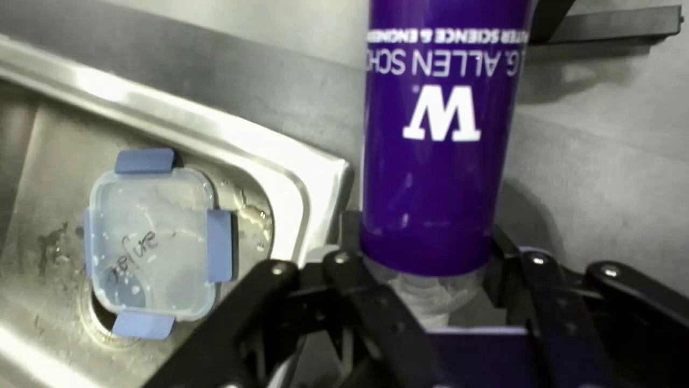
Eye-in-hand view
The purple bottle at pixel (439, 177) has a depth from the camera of 12.3 centimeters.
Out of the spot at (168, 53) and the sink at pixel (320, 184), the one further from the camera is the spot at (168, 53).
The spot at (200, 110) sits 29.8 centimeters from the camera.
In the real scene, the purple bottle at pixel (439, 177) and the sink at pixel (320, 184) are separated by 15.8 centimeters, point to point.
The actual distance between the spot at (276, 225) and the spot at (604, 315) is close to 21.3 centimeters.
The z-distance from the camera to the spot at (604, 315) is 11.4 centimeters.
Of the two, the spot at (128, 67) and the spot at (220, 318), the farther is the spot at (128, 67).
